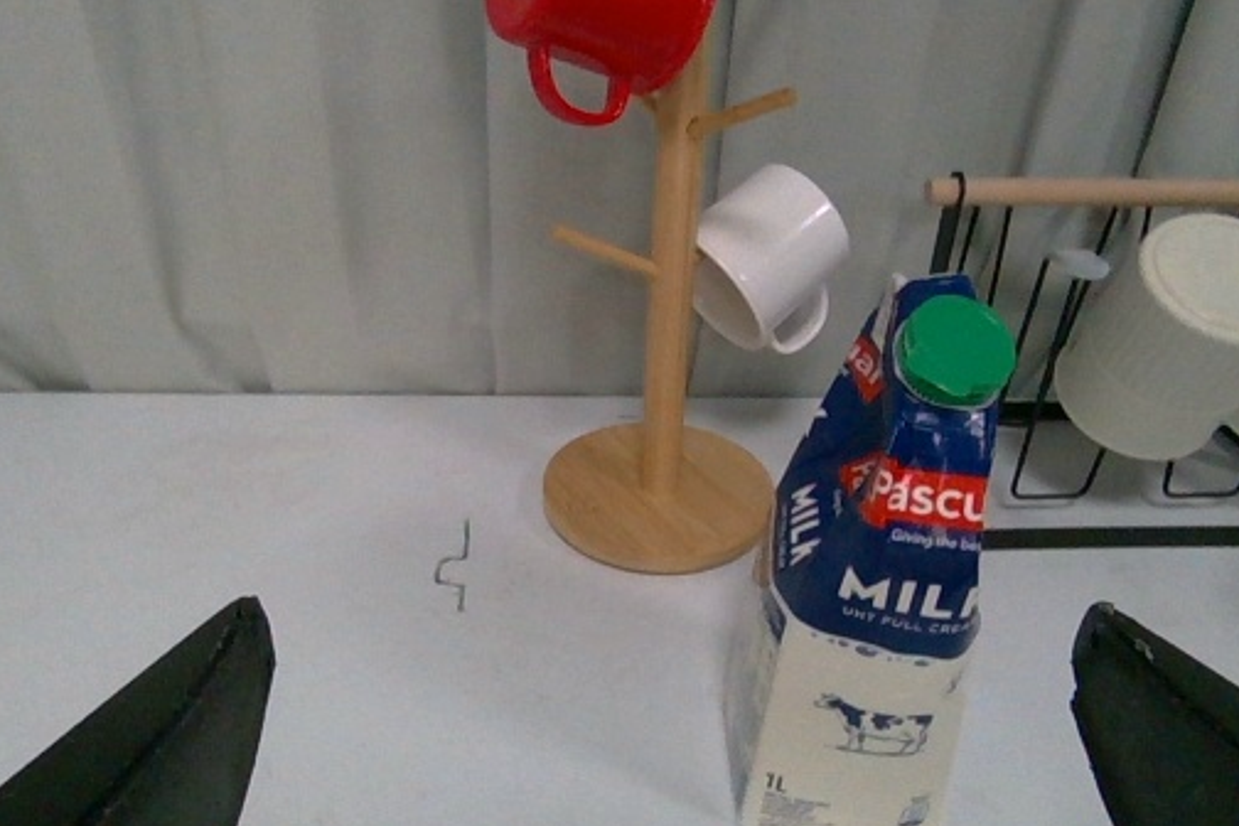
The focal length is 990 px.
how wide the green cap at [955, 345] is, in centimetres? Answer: Around 3.2 centimetres across.
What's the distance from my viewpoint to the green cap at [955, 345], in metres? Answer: The green cap at [955, 345] sits about 0.276 metres away.
